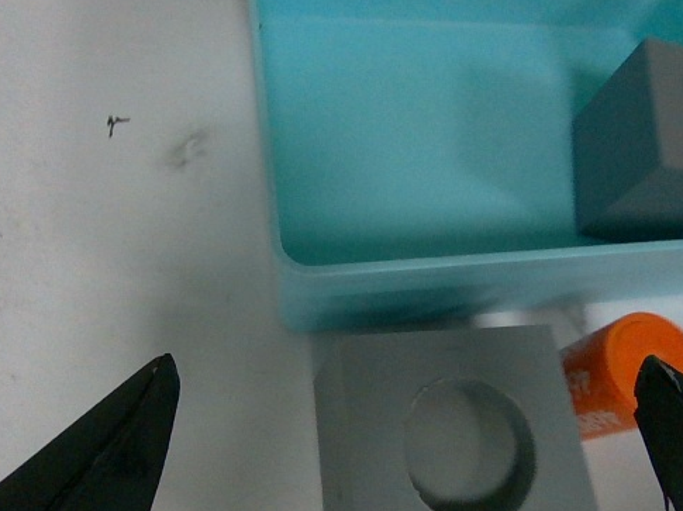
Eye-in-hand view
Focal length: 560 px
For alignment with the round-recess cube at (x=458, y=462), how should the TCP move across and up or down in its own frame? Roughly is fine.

3 centimeters to the right; 10 centimeters down

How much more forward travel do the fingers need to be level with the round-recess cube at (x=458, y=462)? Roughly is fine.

6 centimeters

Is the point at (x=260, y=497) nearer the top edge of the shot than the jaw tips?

no

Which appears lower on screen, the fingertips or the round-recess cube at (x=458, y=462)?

the round-recess cube at (x=458, y=462)

